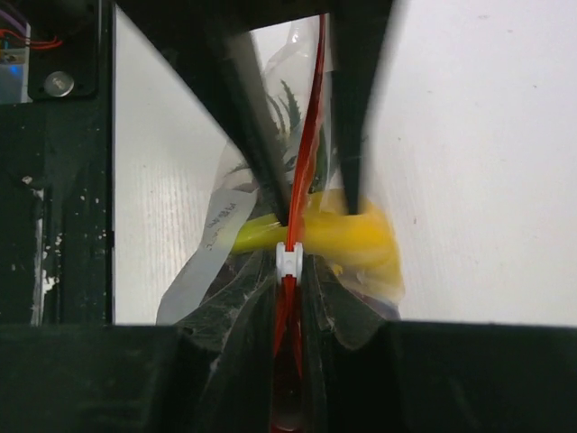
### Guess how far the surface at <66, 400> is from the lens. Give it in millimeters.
29 mm.

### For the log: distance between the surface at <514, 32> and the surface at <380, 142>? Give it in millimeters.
223 mm.

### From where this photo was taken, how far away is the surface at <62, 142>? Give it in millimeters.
405 mm.

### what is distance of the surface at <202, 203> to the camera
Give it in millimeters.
395 mm.

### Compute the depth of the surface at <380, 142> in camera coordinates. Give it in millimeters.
416 mm.

